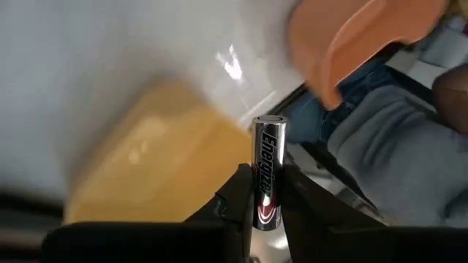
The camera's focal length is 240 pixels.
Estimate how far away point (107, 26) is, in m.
0.15
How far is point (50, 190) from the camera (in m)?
0.20
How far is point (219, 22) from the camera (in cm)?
18.4
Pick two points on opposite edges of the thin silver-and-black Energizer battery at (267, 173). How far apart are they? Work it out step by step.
Actual span ~ 1.1 cm
Endpoints: (254, 173), (281, 173)
Span in pixels = 281 - 254 = 27 px
